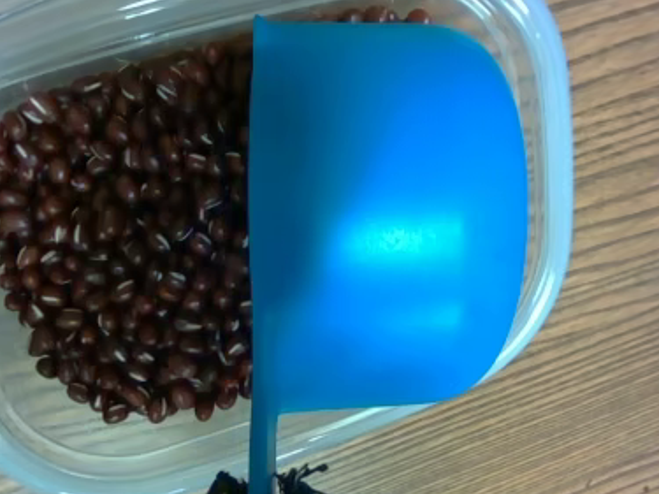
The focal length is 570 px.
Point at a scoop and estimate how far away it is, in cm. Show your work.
Pixel: (389, 199)
Opposite edges: (253, 317), (512, 317)
Span in pixels = 512 - 253 = 259 px
Actual span ≈ 5.0 cm
Depth = focal length · actual span / span in pixels = 570 · 5.0 / 259 = 11.0 cm
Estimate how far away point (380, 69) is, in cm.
10.5
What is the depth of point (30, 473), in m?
0.136
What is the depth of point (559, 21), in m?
0.203
